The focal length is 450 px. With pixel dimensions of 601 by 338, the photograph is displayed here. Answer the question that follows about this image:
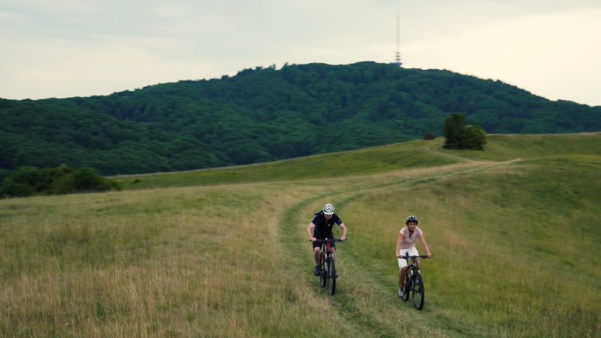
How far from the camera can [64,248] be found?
19.2 meters

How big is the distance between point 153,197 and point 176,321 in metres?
25.5

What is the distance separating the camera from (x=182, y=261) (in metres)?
16.6

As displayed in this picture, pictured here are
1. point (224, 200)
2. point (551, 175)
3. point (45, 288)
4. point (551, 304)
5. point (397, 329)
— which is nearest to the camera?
point (397, 329)

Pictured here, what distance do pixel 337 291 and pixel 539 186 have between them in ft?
155

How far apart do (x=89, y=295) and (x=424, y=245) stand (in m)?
9.28

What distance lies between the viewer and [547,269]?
30.1 m

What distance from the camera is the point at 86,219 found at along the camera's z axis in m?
26.0

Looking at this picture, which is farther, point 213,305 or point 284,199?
point 284,199

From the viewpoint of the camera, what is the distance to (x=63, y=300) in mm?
11453

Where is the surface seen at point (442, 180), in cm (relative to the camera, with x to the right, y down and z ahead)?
(1680, 137, 5312)

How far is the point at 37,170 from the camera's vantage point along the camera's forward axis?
2208 inches

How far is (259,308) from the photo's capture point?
36.0 feet

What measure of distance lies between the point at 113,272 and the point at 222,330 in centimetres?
702

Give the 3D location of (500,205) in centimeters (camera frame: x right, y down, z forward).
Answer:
(2084, 379, 4688)

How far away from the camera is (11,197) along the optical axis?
47.4m

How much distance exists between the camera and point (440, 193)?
4838 cm

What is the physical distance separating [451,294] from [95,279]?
466 inches

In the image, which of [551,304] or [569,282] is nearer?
[551,304]

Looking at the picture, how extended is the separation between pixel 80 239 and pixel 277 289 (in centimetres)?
1247

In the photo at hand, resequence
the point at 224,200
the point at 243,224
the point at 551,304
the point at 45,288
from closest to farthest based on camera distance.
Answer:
the point at 45,288 < the point at 551,304 < the point at 243,224 < the point at 224,200

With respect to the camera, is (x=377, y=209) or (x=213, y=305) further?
(x=377, y=209)

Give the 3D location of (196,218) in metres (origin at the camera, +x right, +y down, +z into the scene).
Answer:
(-6.18, 2.97, 26.73)
